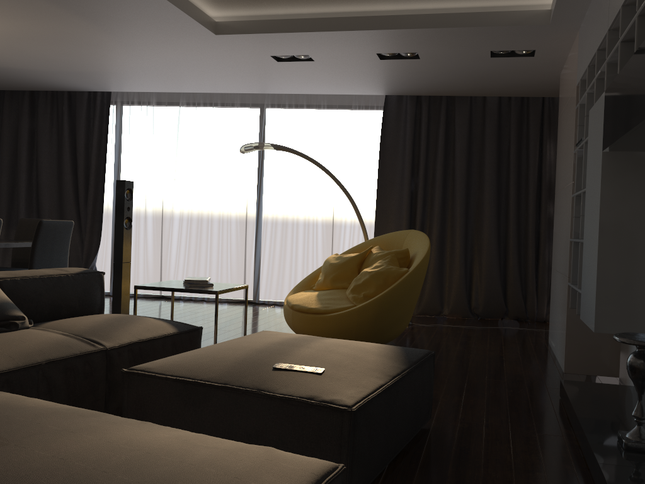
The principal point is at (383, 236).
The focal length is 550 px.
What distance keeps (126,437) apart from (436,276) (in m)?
5.04

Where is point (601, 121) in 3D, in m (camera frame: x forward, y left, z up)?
(2.98, -1.17, 0.62)

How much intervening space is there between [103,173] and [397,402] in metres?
6.07

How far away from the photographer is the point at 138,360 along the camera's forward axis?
109 inches

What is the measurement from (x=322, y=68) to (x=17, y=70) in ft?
10.8

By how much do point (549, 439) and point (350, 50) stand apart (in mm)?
3413

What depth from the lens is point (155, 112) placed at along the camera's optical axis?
275 inches

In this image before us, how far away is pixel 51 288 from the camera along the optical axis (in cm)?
319

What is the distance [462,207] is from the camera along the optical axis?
6240 mm

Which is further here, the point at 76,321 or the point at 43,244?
the point at 43,244

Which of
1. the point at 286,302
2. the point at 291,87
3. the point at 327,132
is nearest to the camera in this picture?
the point at 286,302

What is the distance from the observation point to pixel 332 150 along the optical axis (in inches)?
267

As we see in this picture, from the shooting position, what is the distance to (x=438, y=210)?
6294mm

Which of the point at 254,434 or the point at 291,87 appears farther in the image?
the point at 291,87

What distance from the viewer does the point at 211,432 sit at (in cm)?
208

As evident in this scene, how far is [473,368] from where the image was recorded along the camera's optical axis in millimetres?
4091

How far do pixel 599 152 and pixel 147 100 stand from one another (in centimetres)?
588

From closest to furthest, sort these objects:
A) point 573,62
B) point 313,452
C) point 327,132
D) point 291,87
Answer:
point 313,452
point 573,62
point 291,87
point 327,132

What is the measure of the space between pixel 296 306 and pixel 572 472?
257 centimetres

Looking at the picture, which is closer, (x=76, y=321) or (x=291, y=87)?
(x=76, y=321)

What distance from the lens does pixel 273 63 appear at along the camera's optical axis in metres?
5.16

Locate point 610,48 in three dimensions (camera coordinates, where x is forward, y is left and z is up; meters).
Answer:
(2.92, -1.20, 0.99)

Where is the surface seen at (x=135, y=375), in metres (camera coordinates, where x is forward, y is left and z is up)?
(2.26, 1.01, -0.57)
